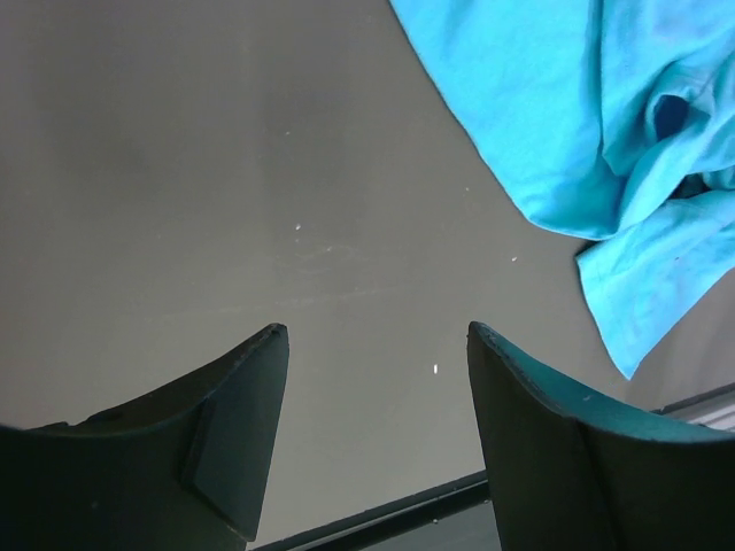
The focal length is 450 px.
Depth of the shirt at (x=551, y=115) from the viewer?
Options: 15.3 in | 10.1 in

10.1 in

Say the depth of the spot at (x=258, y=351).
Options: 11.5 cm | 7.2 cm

11.5 cm

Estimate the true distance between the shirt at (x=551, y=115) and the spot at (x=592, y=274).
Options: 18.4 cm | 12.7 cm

12.7 cm

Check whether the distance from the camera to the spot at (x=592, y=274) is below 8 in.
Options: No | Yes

No

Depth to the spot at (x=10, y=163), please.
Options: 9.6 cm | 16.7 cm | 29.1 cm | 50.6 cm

16.7 cm

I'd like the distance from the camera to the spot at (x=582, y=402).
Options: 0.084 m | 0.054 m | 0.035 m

0.084 m

